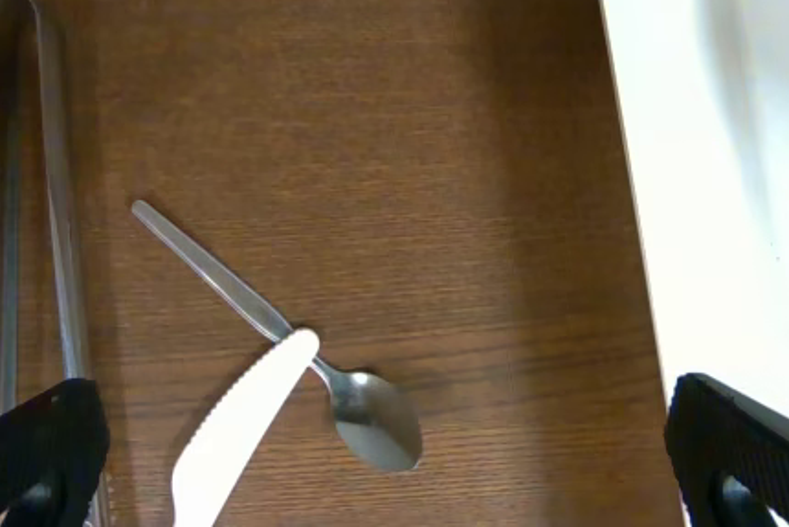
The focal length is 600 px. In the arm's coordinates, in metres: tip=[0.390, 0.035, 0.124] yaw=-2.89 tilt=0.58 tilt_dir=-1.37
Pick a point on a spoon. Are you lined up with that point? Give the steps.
Spoon: pixel (378, 426)
Where the gripper would land: (375, 328)
Offset right in the image ≈ 0.001 m
Offset up in the image ≈ -0.033 m
Image right, in the arm's axes = (cos(yaw), sin(yaw)) = (cos(-2.89), sin(-2.89)) = (-0.969, -0.249)
Image up, in the arm's axes = (-sin(yaw), cos(yaw)) = (0.249, -0.969)
Move = offset right · image right + offset up · image up = 0.001 · (-0.969, -0.249) + (-0.033) · (0.249, -0.969) = (-0.009, 0.032) m
Goal = tip + move = (0.390, 0.035) + (-0.009, 0.032) = (0.381, 0.067) m
Distance to move = √((-0.009)² + 0.032²) = 0.033 m
Lined up (within 0.02 m)? 0.033 ≥ 0.02, so no
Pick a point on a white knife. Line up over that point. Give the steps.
White knife: pixel (224, 443)
Where the gripper would land: (375, 328)
Offset right in the image ≈ -0.055 m
Offset up in the image ≈ -0.042 m
Image right, in the arm's axes = (cos(yaw), sin(yaw)) = (cos(-2.89), sin(-2.89)) = (-0.969, -0.249)
Image up, in the arm's axes = (-sin(yaw), cos(yaw)) = (0.249, -0.969)
Move = offset right · image right + offset up · image up = -0.055 · (-0.969, -0.249) + (-0.042) · (0.249, -0.969) = (0.043, 0.054) m
Goal = tip + move = (0.390, 0.035) + (0.043, 0.054) = (0.433, 0.089) m
Distance to move = √(0.043² + 0.054²) = 0.069 m
Lined up before the move (within 0.02 m)? 0.069 ≥ 0.02, so no
